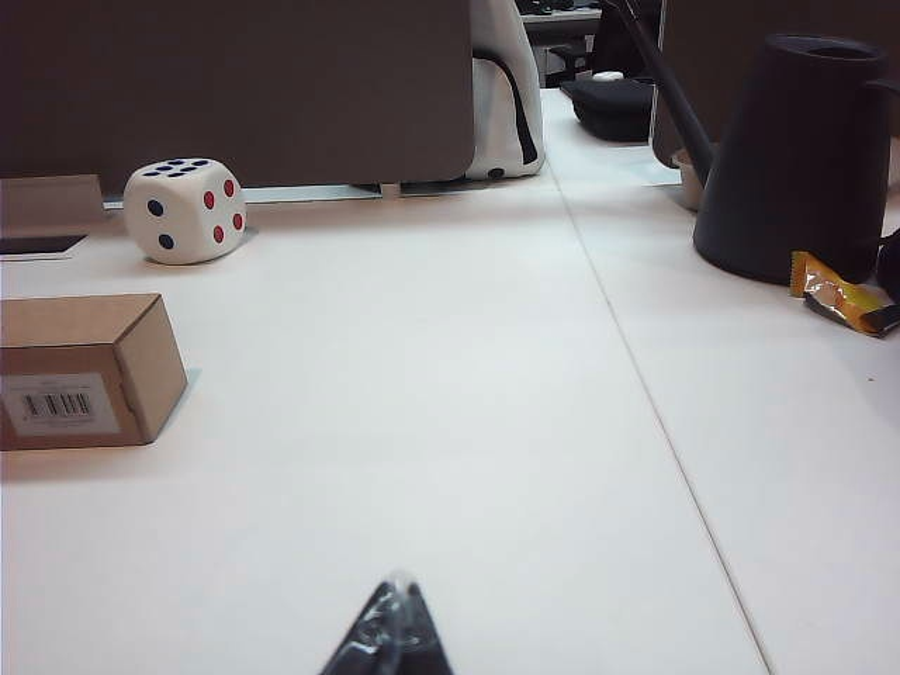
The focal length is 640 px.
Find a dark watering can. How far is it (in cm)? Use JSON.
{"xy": [802, 156], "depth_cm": 48.1}
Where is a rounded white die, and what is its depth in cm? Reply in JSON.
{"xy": [184, 210], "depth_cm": 57.9}
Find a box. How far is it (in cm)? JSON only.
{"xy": [85, 369], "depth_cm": 34.7}
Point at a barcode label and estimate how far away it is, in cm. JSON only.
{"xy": [61, 402], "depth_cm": 35.7}
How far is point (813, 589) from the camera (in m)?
0.27
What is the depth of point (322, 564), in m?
0.29
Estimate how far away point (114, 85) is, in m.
0.69
